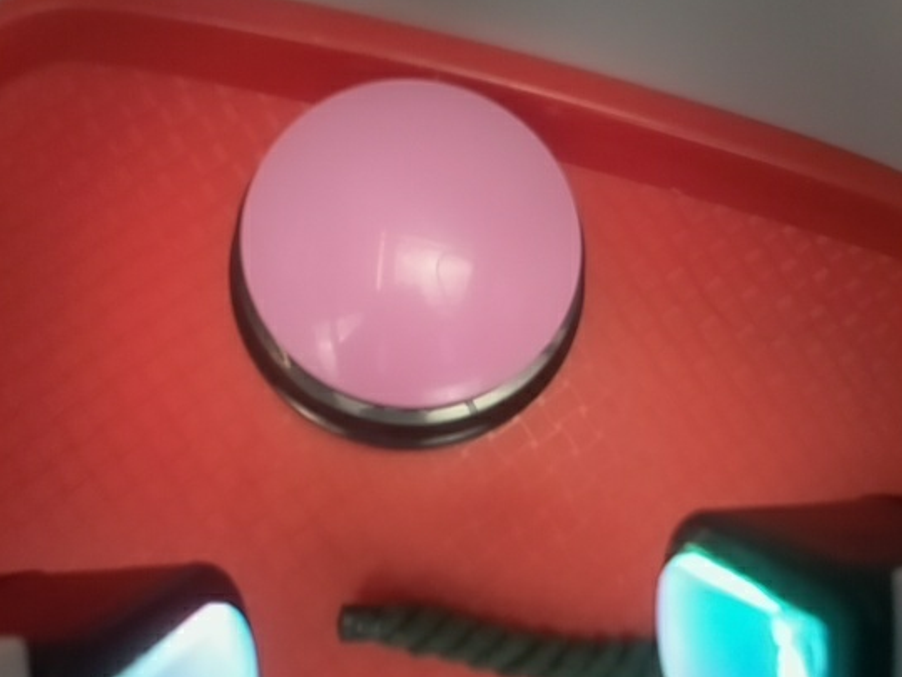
required jaw opening for the pink button at 411,249 (cm): 6.8
depth reading for the pink button at 411,249 (cm): 10.7
